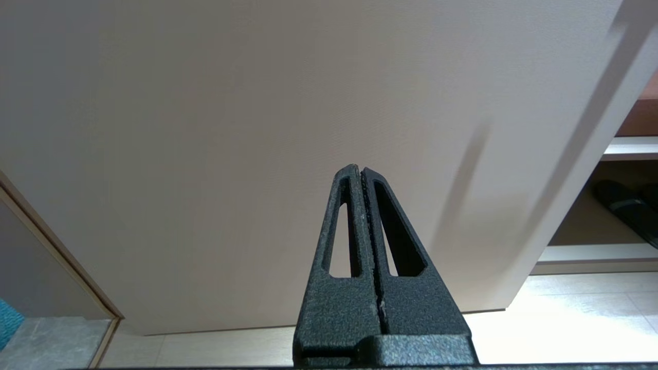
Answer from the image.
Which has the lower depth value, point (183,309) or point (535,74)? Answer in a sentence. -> It looks like point (535,74) is nearer.
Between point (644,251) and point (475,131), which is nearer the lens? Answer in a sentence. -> Point (475,131) sits closer.
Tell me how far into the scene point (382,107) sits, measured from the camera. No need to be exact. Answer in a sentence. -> I'd estimate 456 mm.
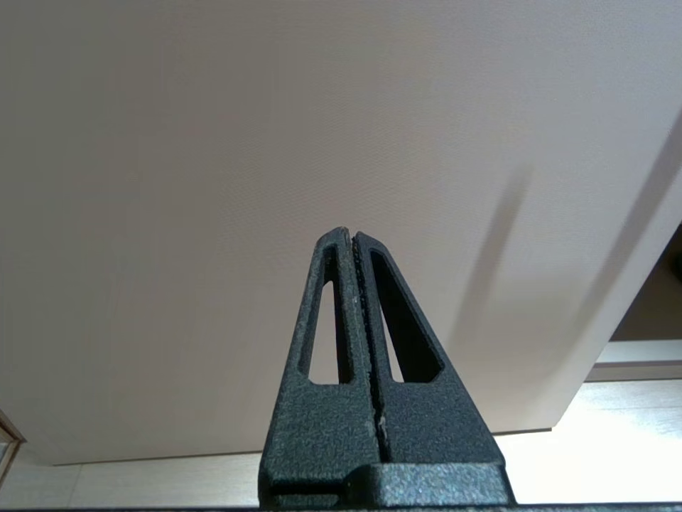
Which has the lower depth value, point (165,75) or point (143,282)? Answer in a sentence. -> It looks like point (165,75) is nearer.
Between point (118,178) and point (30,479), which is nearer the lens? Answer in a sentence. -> Point (118,178) sits closer.
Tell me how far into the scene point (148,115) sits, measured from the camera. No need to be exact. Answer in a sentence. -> I'd estimate 410 mm.
